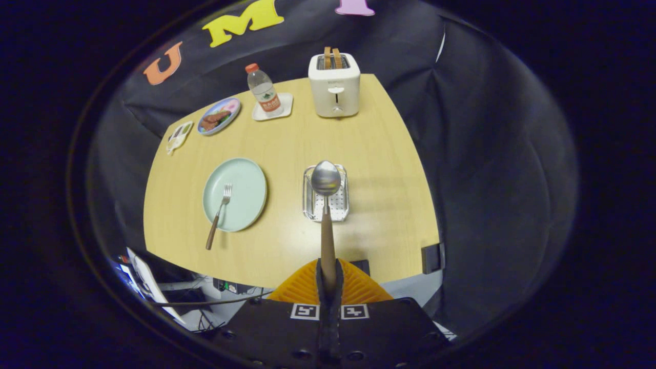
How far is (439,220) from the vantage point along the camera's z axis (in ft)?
2.61

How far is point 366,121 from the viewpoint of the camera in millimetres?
428

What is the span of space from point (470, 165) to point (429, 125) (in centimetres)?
35.7

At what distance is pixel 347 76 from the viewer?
0.913ft

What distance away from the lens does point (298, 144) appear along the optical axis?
41.4 centimetres

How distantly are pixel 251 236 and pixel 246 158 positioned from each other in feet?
0.71

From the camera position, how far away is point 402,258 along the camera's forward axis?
30.5 centimetres

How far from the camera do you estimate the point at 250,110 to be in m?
0.47

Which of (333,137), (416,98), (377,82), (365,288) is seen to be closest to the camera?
(365,288)

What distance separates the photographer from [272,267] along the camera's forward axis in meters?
0.31

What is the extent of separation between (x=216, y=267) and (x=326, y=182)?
0.40 meters

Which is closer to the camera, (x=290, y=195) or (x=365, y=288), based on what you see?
(x=365, y=288)

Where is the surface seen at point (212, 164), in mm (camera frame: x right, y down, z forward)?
(-370, -82, 404)

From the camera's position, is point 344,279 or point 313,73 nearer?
point 344,279

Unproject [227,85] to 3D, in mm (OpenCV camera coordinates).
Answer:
(-513, -568, 515)

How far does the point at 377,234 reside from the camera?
1.075ft

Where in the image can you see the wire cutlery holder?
(339, 206)

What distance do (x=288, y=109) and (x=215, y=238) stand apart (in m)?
0.48

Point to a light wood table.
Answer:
(307, 128)
